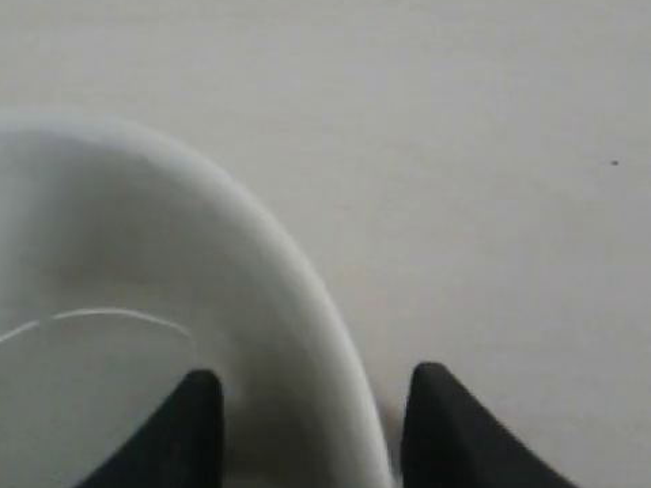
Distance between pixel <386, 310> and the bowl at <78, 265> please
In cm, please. Just about 6.4 cm.
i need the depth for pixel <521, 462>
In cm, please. Estimated at 8.7 cm.
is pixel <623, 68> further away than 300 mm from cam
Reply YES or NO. NO.
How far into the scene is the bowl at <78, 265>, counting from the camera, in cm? Looks like 13.5 cm.
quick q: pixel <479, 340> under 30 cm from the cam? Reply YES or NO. YES.
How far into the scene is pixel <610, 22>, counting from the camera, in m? Pixel <610, 22> sits about 0.154 m away.
